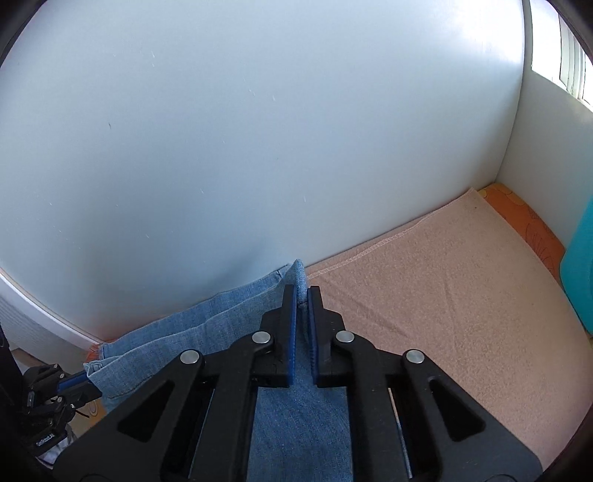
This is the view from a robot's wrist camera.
[request] The spot at (176, 257) and the spot at (333, 139): distance (millimeters)? No need to be exact.
[reply] 144
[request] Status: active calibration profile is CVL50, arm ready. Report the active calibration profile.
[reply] CVL50
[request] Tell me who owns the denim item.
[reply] Can't tell from the photo.
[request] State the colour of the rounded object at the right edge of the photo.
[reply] It is teal.
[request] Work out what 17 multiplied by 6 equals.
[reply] 17 multiplied by 6 equals 102.
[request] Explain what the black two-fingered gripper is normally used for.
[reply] It is used to grasp and move objects.
